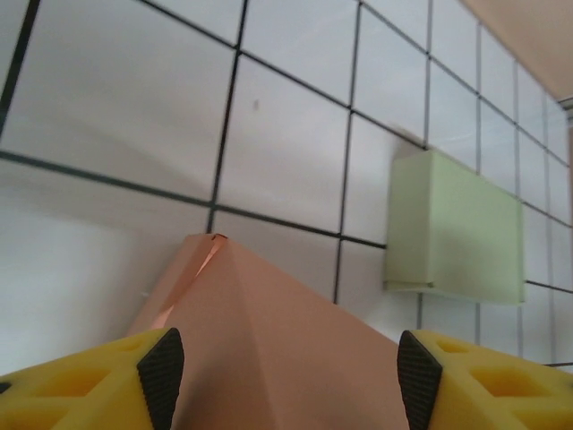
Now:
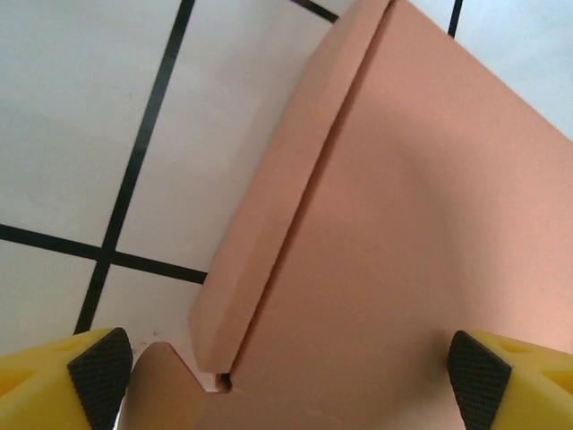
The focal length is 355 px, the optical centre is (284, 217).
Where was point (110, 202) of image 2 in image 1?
out of view
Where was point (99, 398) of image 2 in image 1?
on the gripper
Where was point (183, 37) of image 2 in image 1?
out of view
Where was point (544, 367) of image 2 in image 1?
on the gripper
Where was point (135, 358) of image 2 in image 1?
on the gripper
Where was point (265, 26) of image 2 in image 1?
[54, 200]
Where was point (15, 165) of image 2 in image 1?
out of view
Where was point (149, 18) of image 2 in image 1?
out of view
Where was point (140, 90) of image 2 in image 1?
out of view
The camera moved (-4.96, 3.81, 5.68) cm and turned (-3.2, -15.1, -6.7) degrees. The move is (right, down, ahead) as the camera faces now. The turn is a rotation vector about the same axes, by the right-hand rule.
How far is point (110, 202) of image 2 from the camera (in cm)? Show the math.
In image 1: out of view, so can't triangulate
Depth by eye ≈ 10.2 cm
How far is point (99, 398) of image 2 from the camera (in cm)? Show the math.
In image 1: it moves with the camera, so can't triangulate
Depth by eye ≈ 8.1 cm
